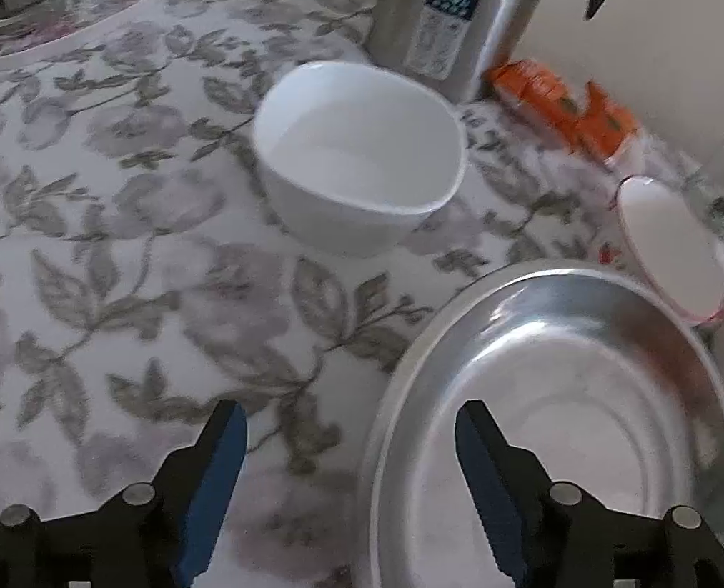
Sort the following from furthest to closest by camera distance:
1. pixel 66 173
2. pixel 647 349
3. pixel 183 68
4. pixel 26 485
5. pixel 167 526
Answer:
pixel 183 68, pixel 66 173, pixel 647 349, pixel 26 485, pixel 167 526

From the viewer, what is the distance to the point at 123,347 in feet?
0.64

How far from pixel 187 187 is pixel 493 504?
236mm

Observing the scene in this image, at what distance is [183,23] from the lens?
1.072 feet

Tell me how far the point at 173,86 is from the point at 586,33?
0.44 meters

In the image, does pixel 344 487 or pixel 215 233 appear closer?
pixel 344 487

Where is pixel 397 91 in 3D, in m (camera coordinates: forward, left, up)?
(0.243, -0.022, 0.122)

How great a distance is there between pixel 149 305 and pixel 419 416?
0.476ft

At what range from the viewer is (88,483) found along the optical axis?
6.41 inches

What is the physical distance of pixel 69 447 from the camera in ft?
0.55

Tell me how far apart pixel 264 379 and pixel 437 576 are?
125 millimetres

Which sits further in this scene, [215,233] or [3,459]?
[215,233]

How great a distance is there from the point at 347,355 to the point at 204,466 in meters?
0.14

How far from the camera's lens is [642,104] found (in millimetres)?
434

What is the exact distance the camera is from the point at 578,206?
31.5cm

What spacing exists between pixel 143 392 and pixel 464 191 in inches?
9.27

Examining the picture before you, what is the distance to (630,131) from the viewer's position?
12.85 inches

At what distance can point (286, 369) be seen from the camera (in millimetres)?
211

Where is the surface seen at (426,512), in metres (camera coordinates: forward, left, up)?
(0.174, -0.029, -0.096)

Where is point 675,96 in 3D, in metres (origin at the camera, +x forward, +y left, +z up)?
(0.405, -0.394, 0.246)

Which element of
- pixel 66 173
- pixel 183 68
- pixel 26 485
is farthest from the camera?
pixel 183 68

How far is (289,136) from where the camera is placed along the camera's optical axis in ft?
0.82

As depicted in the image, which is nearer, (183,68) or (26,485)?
(26,485)
